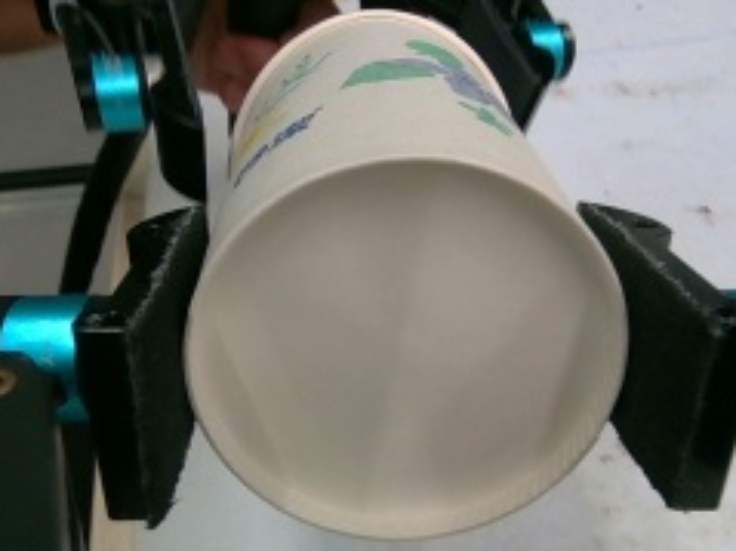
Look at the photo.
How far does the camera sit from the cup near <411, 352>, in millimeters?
81

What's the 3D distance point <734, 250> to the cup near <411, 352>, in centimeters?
26.4

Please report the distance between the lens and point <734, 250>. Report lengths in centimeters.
29.6

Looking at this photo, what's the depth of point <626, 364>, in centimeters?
8.8

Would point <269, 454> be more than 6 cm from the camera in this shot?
Yes

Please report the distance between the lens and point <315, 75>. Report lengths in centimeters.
10.6

